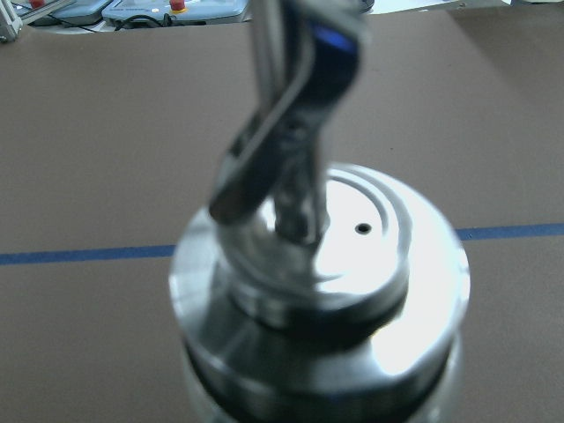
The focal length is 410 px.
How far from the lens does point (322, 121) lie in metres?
0.105

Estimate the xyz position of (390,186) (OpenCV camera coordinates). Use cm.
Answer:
(4.1, -0.9, 15.6)

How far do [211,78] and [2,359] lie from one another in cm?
33.4

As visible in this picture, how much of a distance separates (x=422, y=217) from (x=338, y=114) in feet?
0.835

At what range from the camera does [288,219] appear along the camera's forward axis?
13.3cm

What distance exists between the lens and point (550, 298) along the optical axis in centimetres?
24.7

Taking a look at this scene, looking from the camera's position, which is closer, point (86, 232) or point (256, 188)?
point (256, 188)

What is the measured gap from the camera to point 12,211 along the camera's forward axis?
32.4cm

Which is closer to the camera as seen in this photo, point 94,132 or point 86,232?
point 86,232

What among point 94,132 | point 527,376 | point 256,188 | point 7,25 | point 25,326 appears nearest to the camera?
point 256,188

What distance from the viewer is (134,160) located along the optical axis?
36.1cm

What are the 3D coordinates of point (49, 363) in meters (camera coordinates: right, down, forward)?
(-0.134, 0.088, 0.233)

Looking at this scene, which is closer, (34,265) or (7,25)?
(34,265)

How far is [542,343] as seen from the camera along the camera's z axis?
0.228m

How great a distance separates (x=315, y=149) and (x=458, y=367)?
16.3 cm

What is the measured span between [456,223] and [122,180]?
26.8cm

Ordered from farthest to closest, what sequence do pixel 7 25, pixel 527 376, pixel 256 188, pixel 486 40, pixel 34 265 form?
pixel 7 25 → pixel 486 40 → pixel 34 265 → pixel 527 376 → pixel 256 188

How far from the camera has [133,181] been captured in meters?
0.341

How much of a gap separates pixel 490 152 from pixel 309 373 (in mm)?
291

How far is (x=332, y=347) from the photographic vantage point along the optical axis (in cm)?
13.3

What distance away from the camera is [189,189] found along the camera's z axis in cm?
33.2

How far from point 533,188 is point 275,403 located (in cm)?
27.8

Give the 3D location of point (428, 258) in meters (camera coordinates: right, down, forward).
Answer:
(0.054, 0.018, 0.152)
